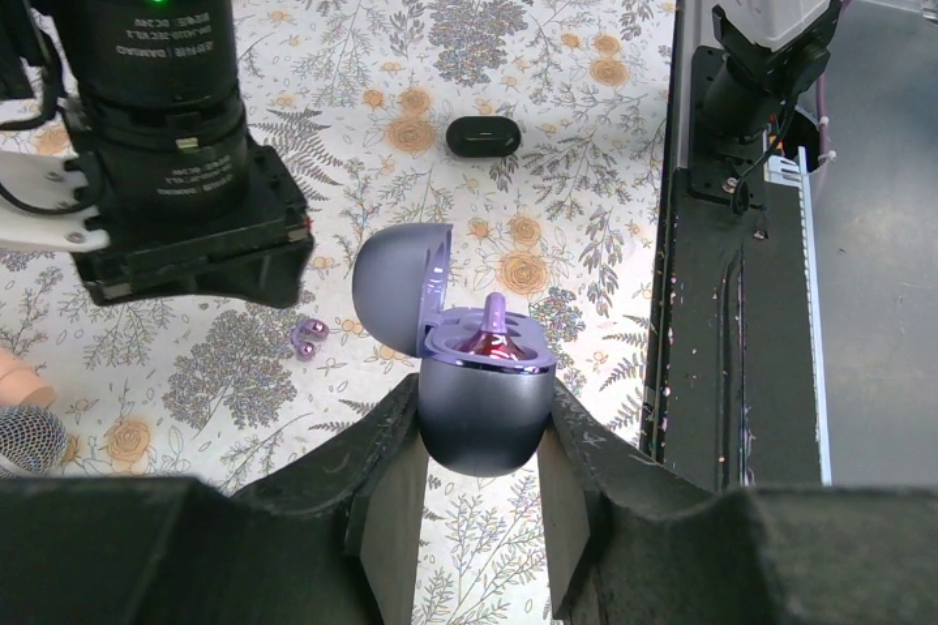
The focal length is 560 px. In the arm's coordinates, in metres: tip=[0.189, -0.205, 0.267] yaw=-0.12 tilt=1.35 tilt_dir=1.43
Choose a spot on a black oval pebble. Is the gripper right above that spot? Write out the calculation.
Black oval pebble: pixel (482, 135)
Spot straight below the gripper: (482, 388)
Gap right in the image ≈ 0.011 m
Gap up in the image ≈ 0.316 m
Image right, in the arm's axes = (cos(yaw), sin(yaw)) = (cos(-0.12), sin(-0.12)) = (0.993, -0.120)
Image up, in the arm's axes = (-sin(yaw), cos(yaw)) = (0.120, 0.993)
Move = gap right · image right + gap up · image up = 0.011 · (0.993, -0.120) + 0.316 · (0.120, 0.993) = (0.049, 0.312) m
New position = tip + move = (0.189, -0.205) + (0.049, 0.312) = (0.238, 0.107) m
Distance to move = √(0.049² + 0.312²) = 0.316 m
Lined up (within 0.02 m)? 0.316 ≥ 0.02, so no
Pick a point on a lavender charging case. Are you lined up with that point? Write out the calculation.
Lavender charging case: pixel (484, 403)
Spot straight below the gripper: (482, 388)
Gap right in the image ≈ -0.003 m
Gap up in the image ≈ -0.018 m
Image right, in the arm's axes = (cos(yaw), sin(yaw)) = (cos(-0.12), sin(-0.12)) = (0.993, -0.120)
Image up, in the arm's axes = (-sin(yaw), cos(yaw)) = (0.120, 0.993)
Move = gap right · image right + gap up · image up = -0.003 · (0.993, -0.120) + (-0.018) · (0.120, 0.993) = (-0.005, -0.018) m
New position = tip + move = (0.189, -0.205) + (-0.005, -0.018) = (0.184, -0.223) m
Distance to move = √((-0.005)² + (-0.018)²) = 0.019 m
Lined up (within 0.02 m)? 0.019 < 0.02, so yes
